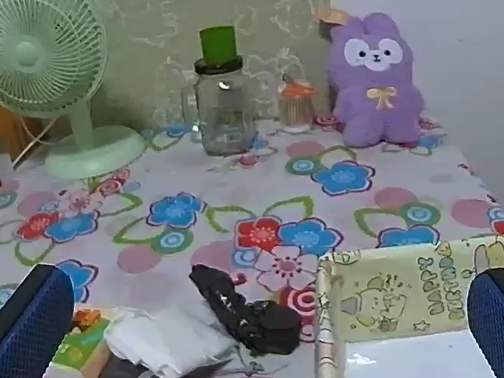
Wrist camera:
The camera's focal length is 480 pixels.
- Judging by the image, how wide do you think the purple plush bunny at (379, 105) is?
(1) 12.1 centimetres
(2) 3.1 centimetres
(3) 7.7 centimetres
(4) 4.9 centimetres
- (1) 12.1 centimetres
- How far off is the green desk fan at (37, 42) from the green lid at (218, 46)?
(1) 53.2 centimetres
(2) 25.4 centimetres
(3) 233.1 centimetres
(4) 111.4 centimetres
- (2) 25.4 centimetres
